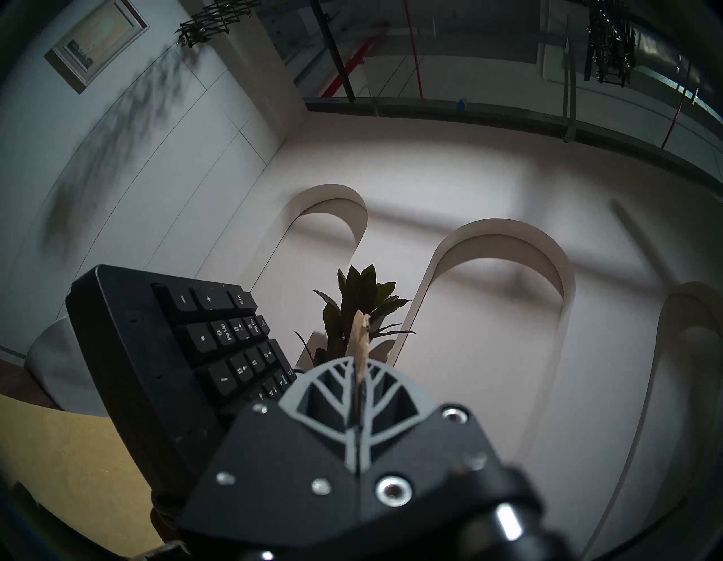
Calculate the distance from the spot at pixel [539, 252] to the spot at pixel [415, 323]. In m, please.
0.91 meters

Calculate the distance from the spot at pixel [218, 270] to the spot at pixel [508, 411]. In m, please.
2.22 meters

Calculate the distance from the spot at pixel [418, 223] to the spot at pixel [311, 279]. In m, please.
0.88 meters

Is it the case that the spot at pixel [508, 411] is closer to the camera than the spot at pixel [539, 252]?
yes

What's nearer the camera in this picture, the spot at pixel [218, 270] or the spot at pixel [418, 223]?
the spot at pixel [418, 223]

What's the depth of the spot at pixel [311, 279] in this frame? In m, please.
2.07 meters

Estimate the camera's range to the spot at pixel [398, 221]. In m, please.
1.82 meters

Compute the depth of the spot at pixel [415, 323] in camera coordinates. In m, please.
1.71 meters

